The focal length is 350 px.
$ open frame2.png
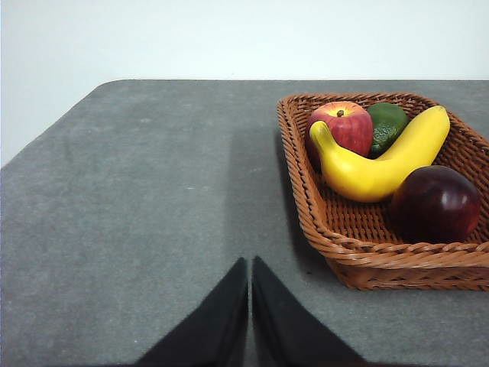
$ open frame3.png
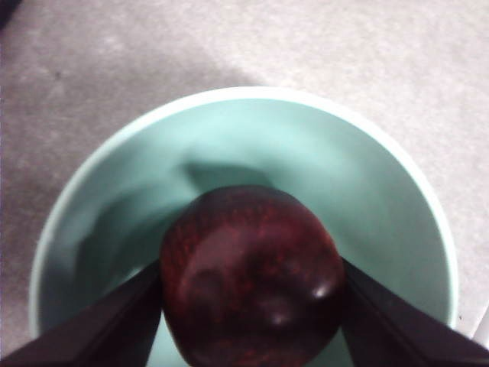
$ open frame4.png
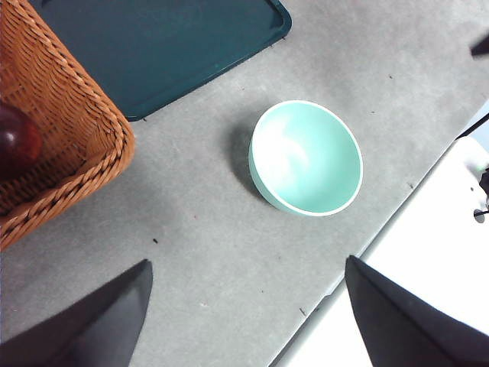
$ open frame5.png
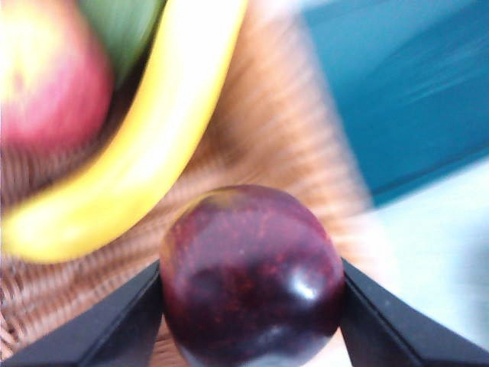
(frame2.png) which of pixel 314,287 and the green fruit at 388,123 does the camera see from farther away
green fruit at 388,123
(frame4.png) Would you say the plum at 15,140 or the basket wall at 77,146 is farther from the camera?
basket wall
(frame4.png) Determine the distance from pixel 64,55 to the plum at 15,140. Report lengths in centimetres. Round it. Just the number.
8
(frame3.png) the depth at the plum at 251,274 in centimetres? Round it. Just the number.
9
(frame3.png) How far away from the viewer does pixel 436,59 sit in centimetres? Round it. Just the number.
17
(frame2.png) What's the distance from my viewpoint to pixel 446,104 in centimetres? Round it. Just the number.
58
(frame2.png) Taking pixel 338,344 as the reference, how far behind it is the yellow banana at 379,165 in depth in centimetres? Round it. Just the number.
23
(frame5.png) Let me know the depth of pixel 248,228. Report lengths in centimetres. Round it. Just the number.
10
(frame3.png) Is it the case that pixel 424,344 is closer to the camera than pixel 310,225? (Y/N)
Y
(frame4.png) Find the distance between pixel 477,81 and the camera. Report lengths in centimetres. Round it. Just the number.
56
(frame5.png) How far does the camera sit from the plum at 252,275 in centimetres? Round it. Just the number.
9
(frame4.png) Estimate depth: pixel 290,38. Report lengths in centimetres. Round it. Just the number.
45
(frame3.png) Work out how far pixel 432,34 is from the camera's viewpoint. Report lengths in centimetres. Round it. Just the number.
17
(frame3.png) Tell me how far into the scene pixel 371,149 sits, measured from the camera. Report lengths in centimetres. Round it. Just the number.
11
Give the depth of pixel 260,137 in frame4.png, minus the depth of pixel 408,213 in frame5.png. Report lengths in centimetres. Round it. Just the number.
11
